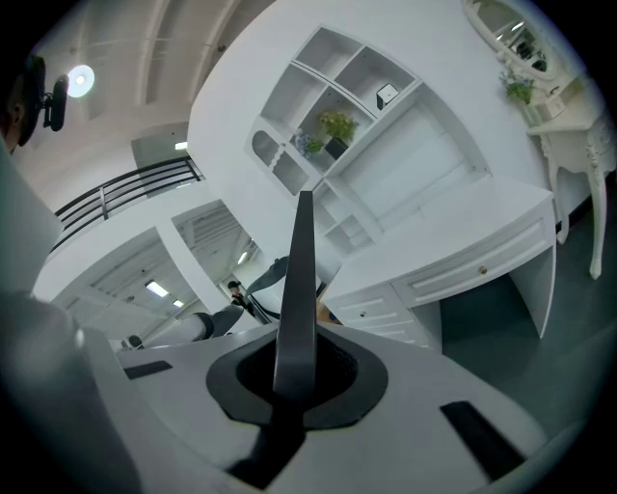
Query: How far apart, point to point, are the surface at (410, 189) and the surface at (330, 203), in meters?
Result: 0.572 meters
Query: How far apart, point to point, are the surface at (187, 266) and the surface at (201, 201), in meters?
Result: 0.996 meters
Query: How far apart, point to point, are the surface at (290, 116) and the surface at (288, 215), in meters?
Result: 0.884 meters
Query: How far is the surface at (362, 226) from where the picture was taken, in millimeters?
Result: 800 millimeters
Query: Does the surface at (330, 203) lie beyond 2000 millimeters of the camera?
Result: no
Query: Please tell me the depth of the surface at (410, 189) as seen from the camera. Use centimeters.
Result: 75.2 centimeters
